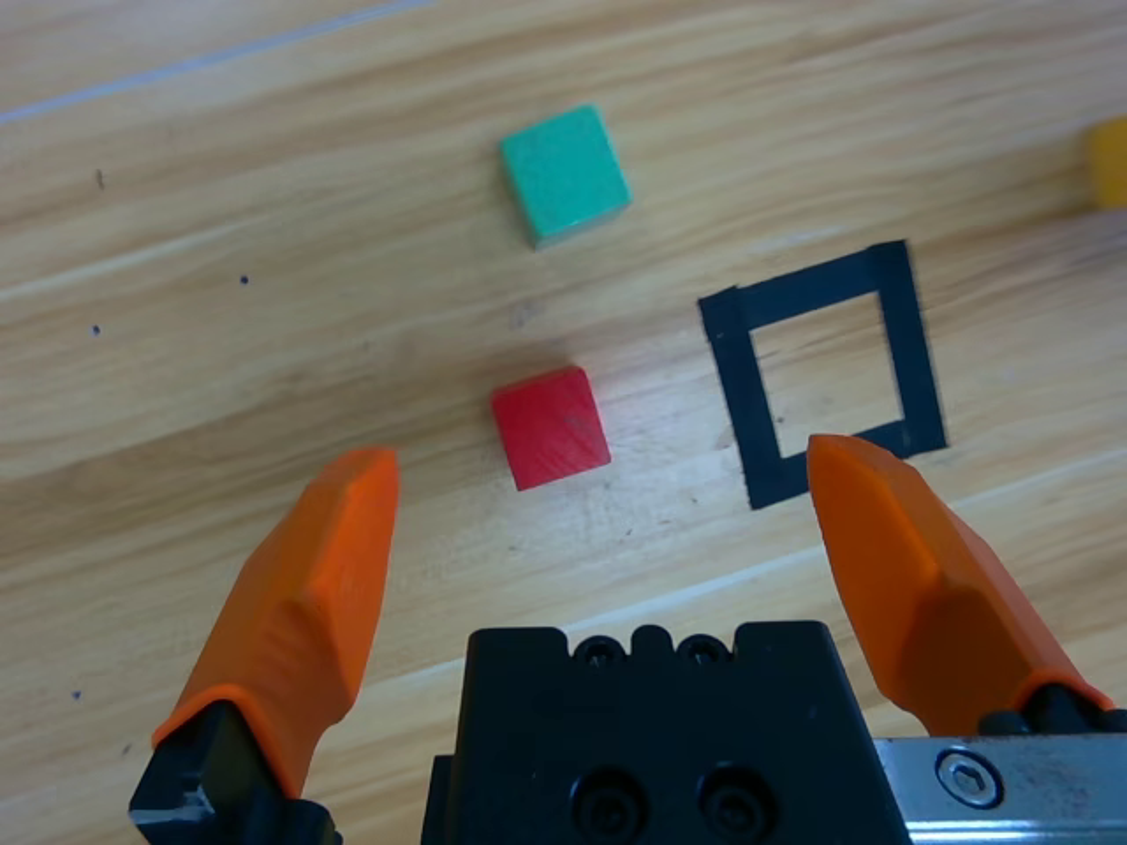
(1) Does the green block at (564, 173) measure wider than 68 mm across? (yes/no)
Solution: No.
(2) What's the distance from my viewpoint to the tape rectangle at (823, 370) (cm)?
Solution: I'd say 32.3 cm.
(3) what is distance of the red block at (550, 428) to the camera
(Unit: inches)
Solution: Around 10.8 in.
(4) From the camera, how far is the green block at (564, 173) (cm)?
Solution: It's 26.4 cm away.
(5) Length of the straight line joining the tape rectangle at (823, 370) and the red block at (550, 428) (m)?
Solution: I get 0.138 m.
